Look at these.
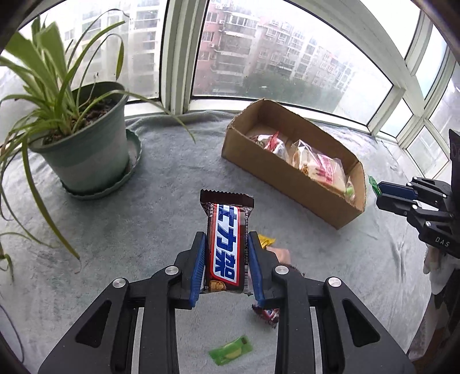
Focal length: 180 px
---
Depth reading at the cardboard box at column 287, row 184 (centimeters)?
25.6 cm.
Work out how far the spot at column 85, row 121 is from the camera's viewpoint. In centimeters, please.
15.5 cm.
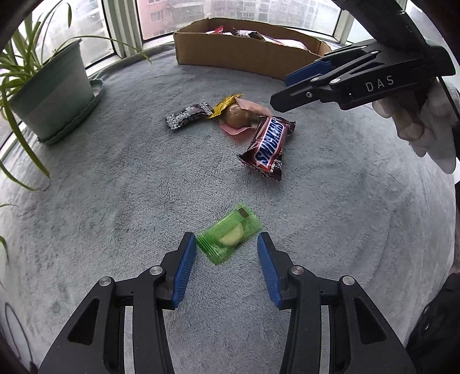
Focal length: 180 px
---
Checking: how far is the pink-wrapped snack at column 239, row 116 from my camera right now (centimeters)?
16.0 cm.
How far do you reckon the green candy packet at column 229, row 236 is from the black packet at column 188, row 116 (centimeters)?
12.3 cm.
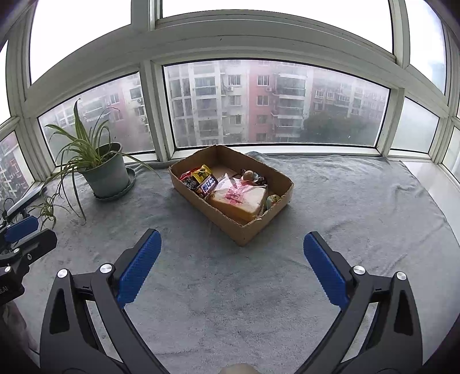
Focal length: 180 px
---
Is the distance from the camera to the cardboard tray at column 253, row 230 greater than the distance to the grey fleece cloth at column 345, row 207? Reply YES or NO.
NO.
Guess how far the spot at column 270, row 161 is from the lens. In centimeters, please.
53.7 cm.
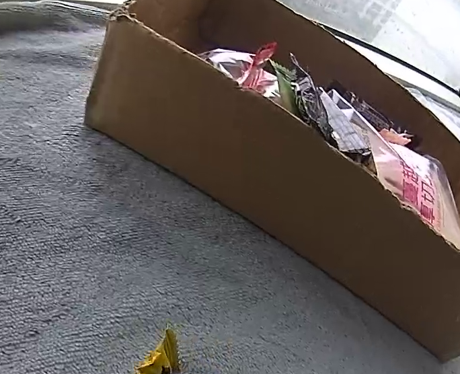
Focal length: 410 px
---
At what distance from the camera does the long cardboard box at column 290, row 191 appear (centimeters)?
17.9 cm.
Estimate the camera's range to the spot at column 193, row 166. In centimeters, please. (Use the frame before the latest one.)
47.3 cm.
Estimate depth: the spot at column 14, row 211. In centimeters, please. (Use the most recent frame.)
14.3 cm.
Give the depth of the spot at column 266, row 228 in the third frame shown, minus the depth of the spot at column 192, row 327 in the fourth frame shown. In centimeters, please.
20.0 cm.
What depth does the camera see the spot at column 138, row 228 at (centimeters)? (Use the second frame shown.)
12.5 cm.
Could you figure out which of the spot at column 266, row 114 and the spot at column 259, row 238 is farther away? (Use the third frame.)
The spot at column 266, row 114.
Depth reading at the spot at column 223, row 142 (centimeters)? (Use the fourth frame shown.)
17.5 cm.
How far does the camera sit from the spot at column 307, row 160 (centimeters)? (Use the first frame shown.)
26.7 cm.
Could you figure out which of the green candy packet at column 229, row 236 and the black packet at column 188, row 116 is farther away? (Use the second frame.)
The black packet.
